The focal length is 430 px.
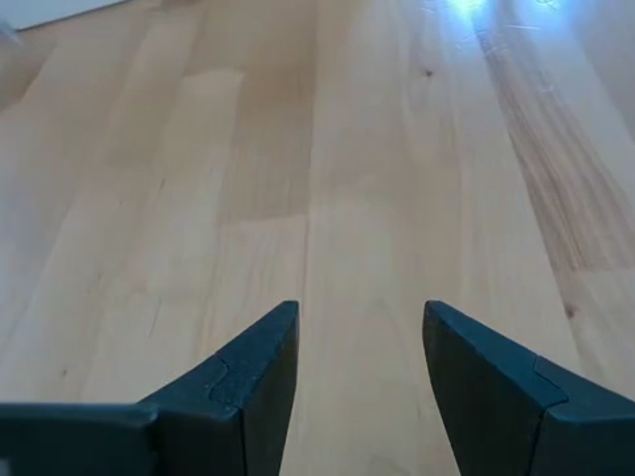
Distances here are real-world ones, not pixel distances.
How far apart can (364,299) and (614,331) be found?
87 millimetres

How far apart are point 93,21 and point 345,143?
1.004ft

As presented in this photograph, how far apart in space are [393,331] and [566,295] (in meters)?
0.064

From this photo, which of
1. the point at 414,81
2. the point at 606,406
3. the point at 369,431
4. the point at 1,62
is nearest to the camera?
the point at 606,406

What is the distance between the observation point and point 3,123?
31.9cm

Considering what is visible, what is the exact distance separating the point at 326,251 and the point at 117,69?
0.246m

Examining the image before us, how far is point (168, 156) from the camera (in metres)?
0.251

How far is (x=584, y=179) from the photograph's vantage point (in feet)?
0.585

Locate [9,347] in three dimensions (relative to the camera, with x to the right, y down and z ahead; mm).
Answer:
(-143, 51, 198)

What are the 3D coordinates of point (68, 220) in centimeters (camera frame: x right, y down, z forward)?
(-14.0, -1.0, 23.9)

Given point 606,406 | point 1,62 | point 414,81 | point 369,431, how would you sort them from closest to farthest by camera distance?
1. point 606,406
2. point 369,431
3. point 414,81
4. point 1,62

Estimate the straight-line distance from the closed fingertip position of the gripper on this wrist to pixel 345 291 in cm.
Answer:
6.5

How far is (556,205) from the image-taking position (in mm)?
175

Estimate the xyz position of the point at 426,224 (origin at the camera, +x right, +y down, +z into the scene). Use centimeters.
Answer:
(4.7, -0.6, 18.4)

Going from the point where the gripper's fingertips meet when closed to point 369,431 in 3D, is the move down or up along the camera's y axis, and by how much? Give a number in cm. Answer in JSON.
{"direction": "down", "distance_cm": 4.5}

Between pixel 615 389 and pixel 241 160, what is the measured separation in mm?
192

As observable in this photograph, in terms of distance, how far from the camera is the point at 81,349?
0.188 m

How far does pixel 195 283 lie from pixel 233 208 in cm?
4.3

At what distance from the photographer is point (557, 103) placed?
205mm

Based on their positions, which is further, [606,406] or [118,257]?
[118,257]

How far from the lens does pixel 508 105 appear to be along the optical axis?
212 millimetres

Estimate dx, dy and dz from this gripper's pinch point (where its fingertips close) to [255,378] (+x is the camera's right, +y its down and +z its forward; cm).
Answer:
(-2.0, 0.1, -4.4)

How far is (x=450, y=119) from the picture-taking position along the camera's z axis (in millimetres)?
215

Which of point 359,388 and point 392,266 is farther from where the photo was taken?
point 392,266

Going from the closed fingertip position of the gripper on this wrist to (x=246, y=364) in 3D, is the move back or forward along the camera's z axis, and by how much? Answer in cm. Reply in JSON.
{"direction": "back", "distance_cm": 3.9}

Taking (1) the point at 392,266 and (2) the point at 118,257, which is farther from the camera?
(2) the point at 118,257

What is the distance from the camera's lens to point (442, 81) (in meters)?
0.233
